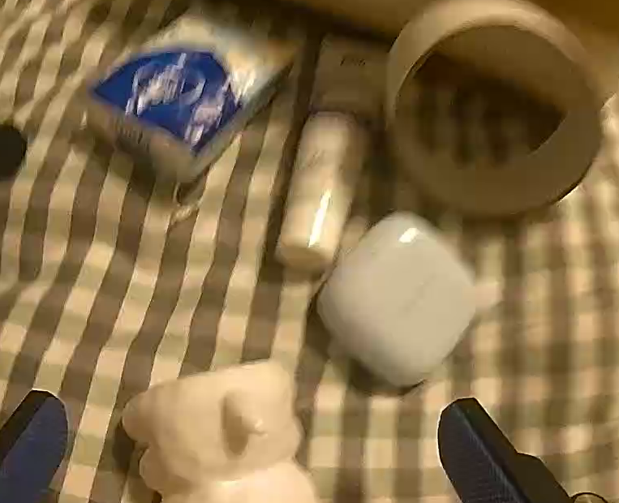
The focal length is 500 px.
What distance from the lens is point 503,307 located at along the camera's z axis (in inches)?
6.87

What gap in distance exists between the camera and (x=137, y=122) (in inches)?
6.34

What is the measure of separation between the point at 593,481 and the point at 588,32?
0.153 m

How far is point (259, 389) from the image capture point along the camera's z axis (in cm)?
12.0

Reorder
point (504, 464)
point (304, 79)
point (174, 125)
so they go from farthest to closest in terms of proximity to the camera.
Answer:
point (304, 79)
point (174, 125)
point (504, 464)

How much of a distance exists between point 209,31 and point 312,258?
4.05 inches

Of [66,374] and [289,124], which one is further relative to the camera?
[289,124]

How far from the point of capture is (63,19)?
0.696ft

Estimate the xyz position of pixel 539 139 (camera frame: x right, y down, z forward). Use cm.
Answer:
(10.3, -4.9, 20.3)

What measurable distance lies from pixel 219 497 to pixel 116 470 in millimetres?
45

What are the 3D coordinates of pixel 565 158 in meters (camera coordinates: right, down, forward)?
(0.101, -0.036, 0.176)

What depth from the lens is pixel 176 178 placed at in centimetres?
17.1

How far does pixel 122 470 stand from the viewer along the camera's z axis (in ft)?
0.449

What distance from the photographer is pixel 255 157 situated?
19.5cm

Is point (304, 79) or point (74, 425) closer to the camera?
point (74, 425)

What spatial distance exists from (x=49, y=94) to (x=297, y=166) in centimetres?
11.6

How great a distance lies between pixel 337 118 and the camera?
0.189 meters

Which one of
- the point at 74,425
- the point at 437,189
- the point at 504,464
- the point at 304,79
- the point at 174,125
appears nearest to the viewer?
the point at 504,464

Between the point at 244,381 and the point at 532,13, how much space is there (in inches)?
5.51

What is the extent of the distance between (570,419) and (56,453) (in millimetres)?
156

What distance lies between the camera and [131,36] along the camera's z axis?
0.215 meters

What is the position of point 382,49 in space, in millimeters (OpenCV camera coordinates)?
(35, -92, 215)

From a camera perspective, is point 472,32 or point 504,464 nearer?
point 504,464
